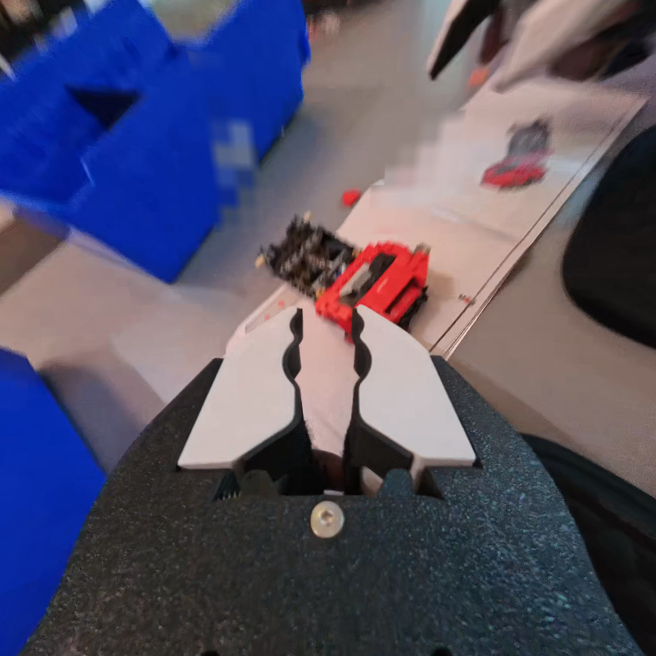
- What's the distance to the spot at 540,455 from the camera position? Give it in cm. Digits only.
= 13.1
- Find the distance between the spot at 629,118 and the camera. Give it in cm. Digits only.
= 22.3
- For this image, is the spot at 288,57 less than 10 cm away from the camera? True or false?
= false
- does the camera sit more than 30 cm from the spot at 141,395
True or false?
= false
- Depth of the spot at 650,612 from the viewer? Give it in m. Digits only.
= 0.101
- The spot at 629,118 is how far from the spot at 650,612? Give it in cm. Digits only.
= 32.5
